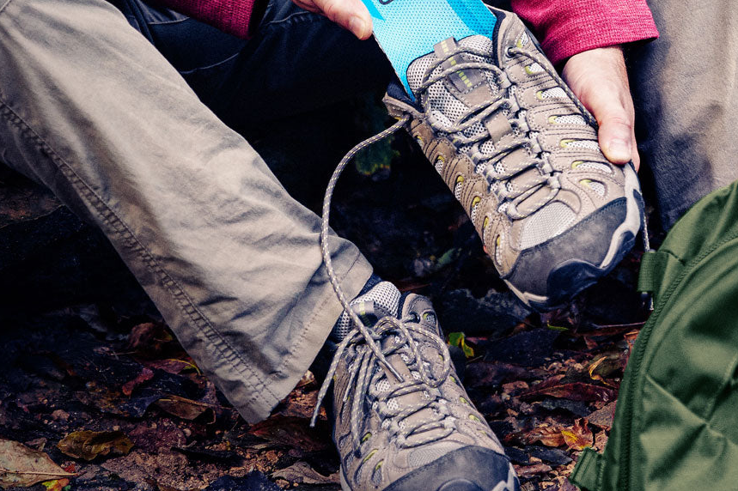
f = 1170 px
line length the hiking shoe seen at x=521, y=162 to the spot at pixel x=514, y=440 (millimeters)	224
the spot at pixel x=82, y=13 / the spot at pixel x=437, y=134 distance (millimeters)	262
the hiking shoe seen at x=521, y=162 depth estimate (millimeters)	797
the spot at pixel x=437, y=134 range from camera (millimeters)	841
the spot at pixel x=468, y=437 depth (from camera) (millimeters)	775
